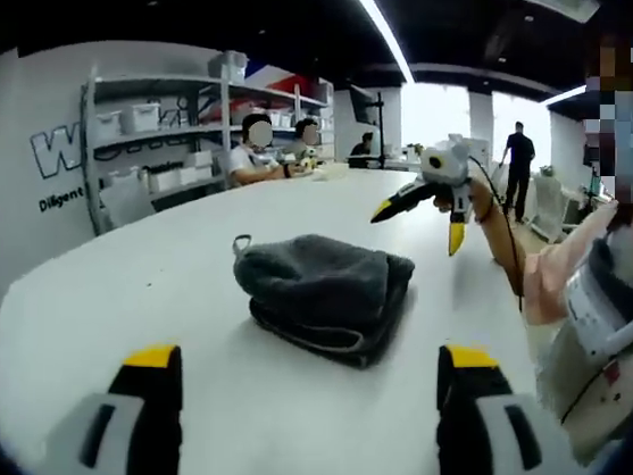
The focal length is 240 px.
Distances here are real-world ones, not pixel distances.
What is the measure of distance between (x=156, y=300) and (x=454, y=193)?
1.673ft

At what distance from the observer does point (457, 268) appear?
382mm

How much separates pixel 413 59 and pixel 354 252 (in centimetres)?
538.1

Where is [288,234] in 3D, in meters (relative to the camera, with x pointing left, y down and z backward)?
(0.068, -0.007, -0.564)

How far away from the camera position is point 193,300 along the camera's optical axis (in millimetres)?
321

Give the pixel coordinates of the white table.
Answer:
(99, 309)

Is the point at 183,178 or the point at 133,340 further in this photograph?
the point at 183,178

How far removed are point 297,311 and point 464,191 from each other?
0.310 metres

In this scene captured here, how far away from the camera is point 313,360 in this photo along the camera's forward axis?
0.745 ft

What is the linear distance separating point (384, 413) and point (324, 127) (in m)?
5.594

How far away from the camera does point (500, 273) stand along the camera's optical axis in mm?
349

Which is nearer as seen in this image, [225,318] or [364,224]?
[225,318]

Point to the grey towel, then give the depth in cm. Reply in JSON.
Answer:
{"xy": [321, 291], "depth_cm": 21.5}

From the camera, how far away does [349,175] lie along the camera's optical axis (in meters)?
1.510

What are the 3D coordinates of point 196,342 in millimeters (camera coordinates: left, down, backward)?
(147, 127, -243)

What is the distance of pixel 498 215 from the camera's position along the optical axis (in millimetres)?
366

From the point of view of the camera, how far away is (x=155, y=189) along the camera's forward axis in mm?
1820

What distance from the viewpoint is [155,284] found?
35.5 centimetres

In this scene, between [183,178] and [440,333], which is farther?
[183,178]
